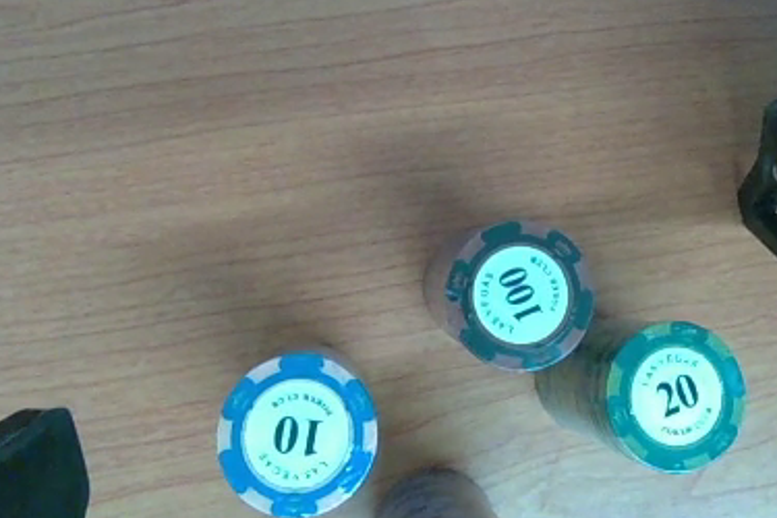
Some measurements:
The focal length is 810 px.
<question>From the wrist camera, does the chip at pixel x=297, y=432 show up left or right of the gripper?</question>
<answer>Pretty sure it's left.</answer>
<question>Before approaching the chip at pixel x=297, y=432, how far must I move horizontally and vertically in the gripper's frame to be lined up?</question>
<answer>Move 0.04 metres to the left and 0.07 metres down.</answer>
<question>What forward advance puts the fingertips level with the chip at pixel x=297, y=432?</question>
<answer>The chip at pixel x=297, y=432 is 0.08 metres ahead.</answer>
